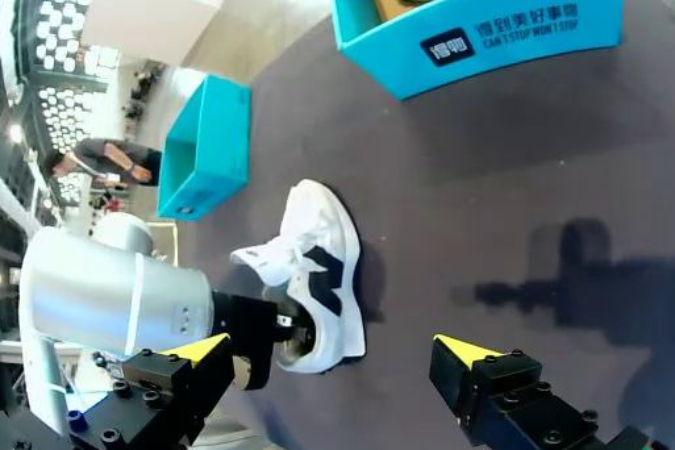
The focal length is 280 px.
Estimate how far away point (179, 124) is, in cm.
75.4
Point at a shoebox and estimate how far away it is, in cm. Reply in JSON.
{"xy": [407, 46], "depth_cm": 25.1}
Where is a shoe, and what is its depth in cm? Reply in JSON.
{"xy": [316, 250], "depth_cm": 38.0}
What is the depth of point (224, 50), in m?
3.029
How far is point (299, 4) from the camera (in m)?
1.949
